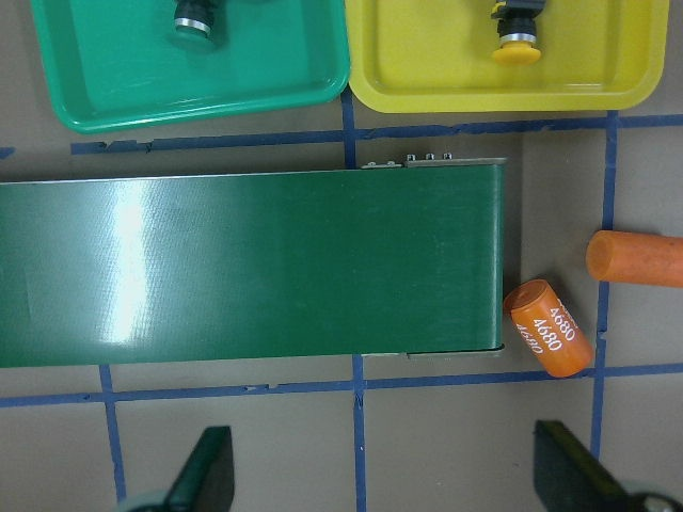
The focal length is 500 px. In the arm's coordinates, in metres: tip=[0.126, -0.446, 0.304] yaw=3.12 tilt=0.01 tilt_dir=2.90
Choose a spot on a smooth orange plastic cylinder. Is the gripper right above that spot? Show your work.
Smooth orange plastic cylinder: at (544, 322)
Spot straight below the gripper: (357, 295)
Offset right in the image: about 0.163 m
Offset up in the image: about -0.034 m
Image right, in the arm's axes = (cos(yaw), sin(yaw)) = (cos(3.12), sin(3.12)) = (-1.000, 0.022)
Image up, in the arm's axes = (-sin(yaw), cos(yaw)) = (-0.022, -1.000)
Move = offset right * image right + offset up * image up = 0.163 * (-1.000, 0.022) + (-0.034) * (-0.022, -1.000) = (-0.162, 0.038) m
Goal = tip + move = (0.126, -0.446) + (-0.162, 0.038) = (-0.036, -0.408) m
Length of the move = sqrt((-0.162)^2 + 0.038^2) = 0.166 m
Lined up (within 0.02 m)? 0.166 >= 0.02, so no
